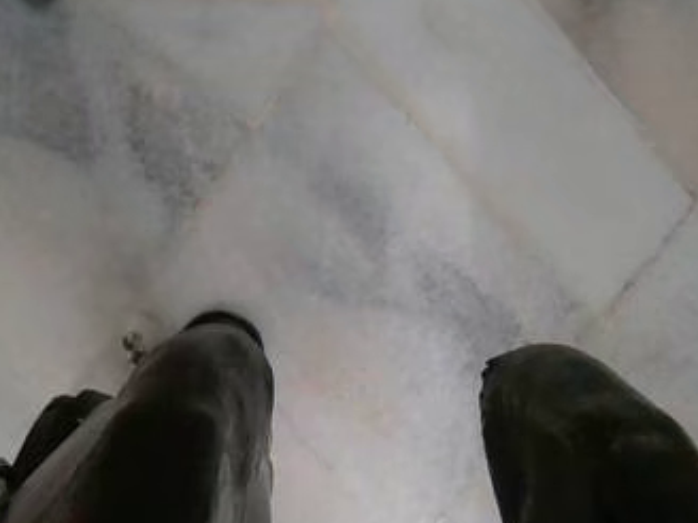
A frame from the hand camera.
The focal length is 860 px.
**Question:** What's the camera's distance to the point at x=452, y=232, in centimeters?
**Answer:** 65.6 cm or so.

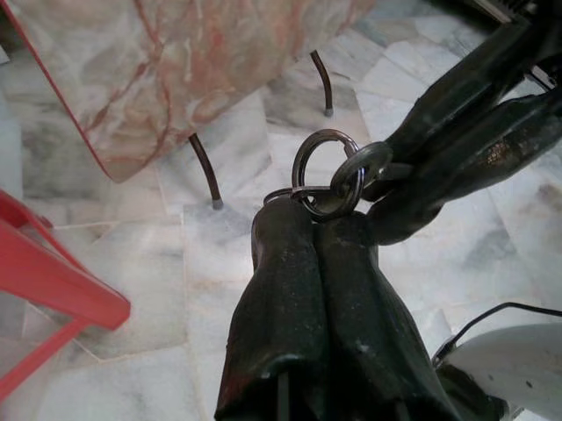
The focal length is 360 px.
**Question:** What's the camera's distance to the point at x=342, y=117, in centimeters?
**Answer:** 115.5 cm or so.

